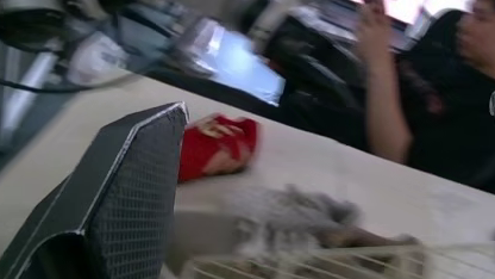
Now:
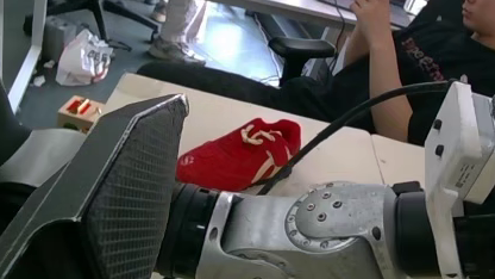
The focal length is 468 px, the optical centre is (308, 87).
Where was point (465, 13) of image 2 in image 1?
[459, 40]
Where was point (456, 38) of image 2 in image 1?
[453, 65]
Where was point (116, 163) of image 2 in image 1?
on the gripper
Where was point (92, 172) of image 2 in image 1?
on the gripper
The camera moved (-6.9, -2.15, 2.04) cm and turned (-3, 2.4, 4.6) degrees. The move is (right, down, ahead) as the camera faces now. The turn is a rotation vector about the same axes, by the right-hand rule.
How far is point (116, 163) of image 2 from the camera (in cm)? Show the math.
In image 1: it moves with the camera, so can't triangulate
Depth ≈ 7.0 cm
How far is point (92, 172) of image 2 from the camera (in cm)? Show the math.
In image 1: it moves with the camera, so can't triangulate
Depth ≈ 6.7 cm
